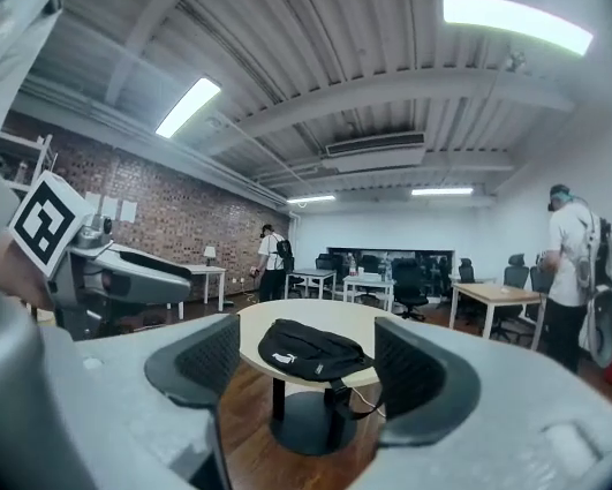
What distance is there between the table seen at <316, 314> and the point at <447, 236> in feet?
Answer: 14.7ft
Could you work out the distance between the far-off bag seen at <307, 351> and the point at <384, 245> in feet?
Answer: 14.8ft
the depth at the point at <235, 73> in feet?
Answer: 4.2ft
